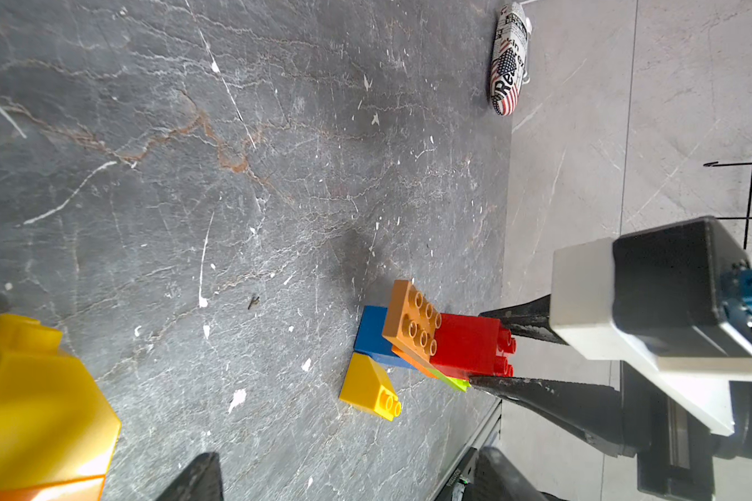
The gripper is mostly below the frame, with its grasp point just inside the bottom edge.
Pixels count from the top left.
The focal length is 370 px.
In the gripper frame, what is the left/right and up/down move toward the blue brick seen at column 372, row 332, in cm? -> 1.9 centimetres right, 7.0 centimetres down.
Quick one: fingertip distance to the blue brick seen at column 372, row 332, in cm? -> 16.8 centimetres.
